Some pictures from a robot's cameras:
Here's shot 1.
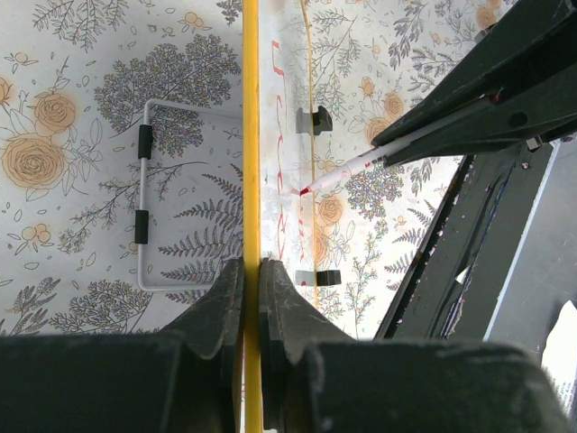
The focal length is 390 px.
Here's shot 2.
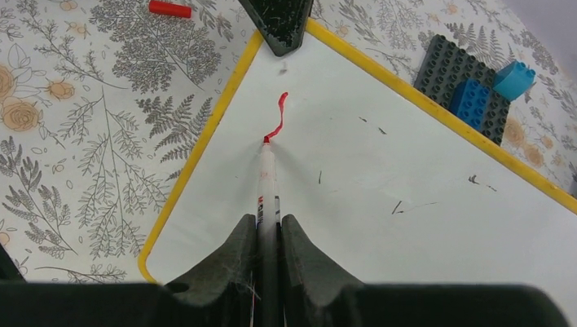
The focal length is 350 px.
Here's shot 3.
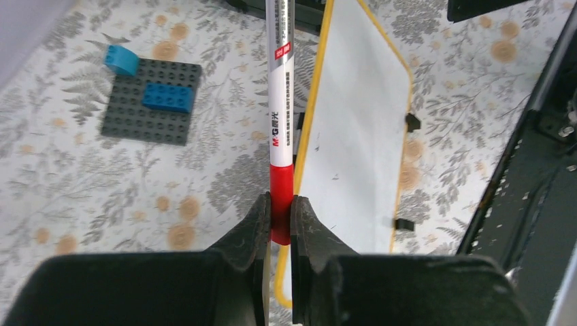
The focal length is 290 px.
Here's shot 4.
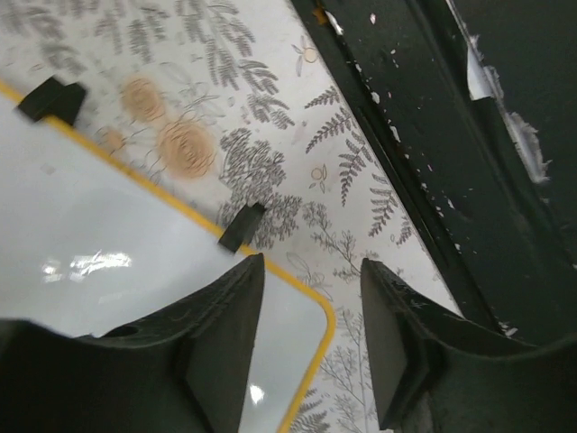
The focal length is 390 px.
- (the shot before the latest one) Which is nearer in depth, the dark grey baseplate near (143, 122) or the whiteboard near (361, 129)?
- The whiteboard.
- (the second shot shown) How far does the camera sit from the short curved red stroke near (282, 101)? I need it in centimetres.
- Approximately 17.9cm.
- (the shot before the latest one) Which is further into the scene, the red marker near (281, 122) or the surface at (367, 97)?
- The surface at (367, 97).
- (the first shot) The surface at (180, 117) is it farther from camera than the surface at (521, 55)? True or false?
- True.
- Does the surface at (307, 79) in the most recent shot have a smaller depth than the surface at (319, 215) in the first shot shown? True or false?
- True.
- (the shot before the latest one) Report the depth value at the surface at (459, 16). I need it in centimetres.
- Approximately 15.5cm.
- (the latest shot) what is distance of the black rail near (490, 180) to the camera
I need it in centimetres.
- Approximately 23.7cm.
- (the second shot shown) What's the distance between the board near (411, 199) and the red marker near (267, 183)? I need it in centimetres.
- Approximately 8.4cm.
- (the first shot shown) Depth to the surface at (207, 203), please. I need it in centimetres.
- Approximately 32.4cm.
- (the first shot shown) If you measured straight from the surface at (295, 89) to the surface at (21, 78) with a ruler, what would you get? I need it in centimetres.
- Approximately 19.7cm.
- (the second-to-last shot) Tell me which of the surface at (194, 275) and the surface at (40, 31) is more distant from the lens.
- The surface at (40, 31).
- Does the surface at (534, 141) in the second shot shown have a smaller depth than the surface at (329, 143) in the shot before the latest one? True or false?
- False.
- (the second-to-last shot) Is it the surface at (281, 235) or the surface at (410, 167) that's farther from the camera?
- The surface at (410, 167).
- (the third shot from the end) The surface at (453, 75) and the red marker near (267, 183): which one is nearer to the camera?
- The red marker near (267, 183).
